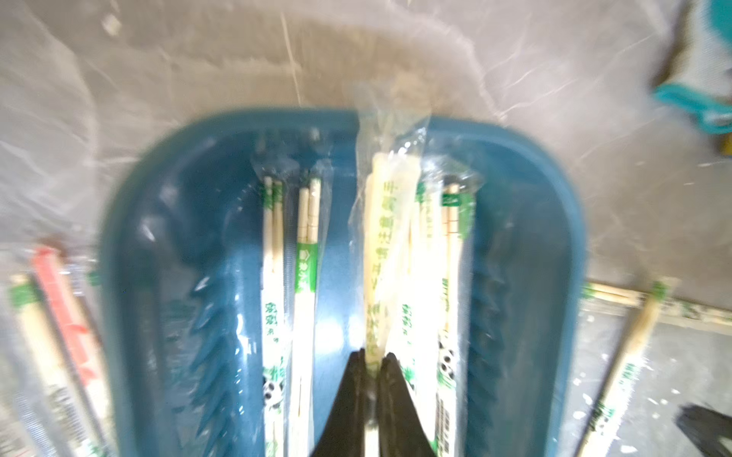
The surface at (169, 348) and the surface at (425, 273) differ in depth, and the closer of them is the surface at (169, 348).
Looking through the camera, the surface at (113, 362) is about 3.0 in away.
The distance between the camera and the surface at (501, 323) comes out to 5.2 in.
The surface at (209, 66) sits 4.8 in from the camera.
